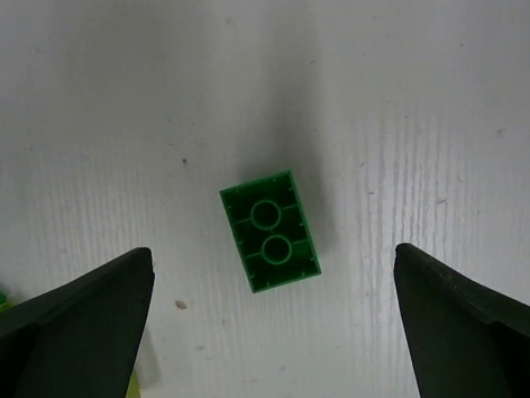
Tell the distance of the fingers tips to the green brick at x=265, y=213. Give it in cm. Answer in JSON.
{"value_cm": 4.5}
